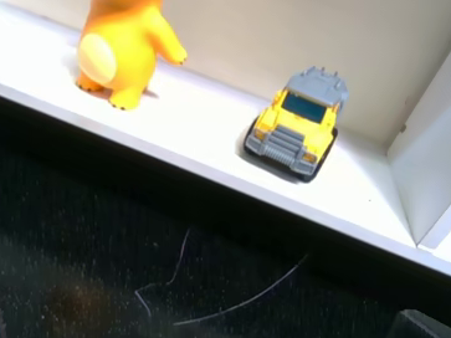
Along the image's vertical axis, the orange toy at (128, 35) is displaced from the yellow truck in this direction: up.
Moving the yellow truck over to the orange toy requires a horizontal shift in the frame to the left.
